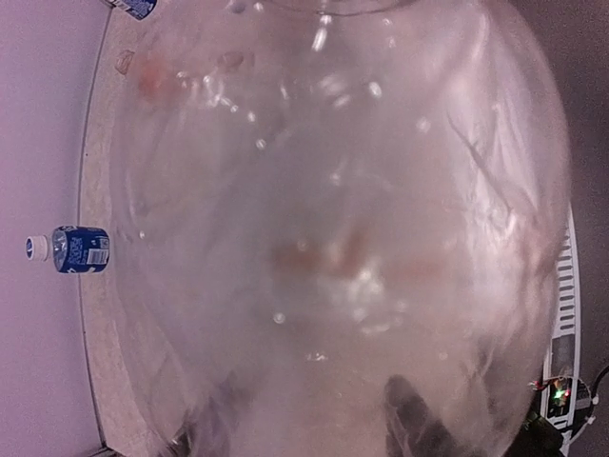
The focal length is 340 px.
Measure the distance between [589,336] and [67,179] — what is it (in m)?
0.948

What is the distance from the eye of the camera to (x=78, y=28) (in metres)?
0.623

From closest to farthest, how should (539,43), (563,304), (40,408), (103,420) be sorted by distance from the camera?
(563,304) → (539,43) → (40,408) → (103,420)

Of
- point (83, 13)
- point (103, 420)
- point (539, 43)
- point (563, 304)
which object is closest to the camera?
point (563, 304)

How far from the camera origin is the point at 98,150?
0.599m

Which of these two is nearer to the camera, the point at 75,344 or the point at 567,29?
the point at 567,29

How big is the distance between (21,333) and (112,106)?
50.5 centimetres

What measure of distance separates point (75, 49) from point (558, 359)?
3.608ft

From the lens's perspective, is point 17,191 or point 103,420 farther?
point 103,420

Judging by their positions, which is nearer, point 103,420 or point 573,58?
point 573,58

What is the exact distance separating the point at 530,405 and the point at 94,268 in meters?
0.568

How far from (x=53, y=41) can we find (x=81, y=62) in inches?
3.93

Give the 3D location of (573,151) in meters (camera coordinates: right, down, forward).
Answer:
(0.303, -0.087, 0.289)

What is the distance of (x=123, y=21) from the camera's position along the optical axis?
0.641 metres

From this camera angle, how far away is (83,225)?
0.598 metres

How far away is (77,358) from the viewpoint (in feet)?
1.908

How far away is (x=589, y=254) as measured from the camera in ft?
0.904

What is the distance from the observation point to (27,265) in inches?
19.95

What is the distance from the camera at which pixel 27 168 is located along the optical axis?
20.45 inches

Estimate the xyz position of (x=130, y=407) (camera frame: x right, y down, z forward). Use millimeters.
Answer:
(-328, 336, 511)

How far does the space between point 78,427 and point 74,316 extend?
0.837ft

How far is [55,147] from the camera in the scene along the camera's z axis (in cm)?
58.9

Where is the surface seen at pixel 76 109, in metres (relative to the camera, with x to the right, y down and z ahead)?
(-0.547, -0.285, 0.639)
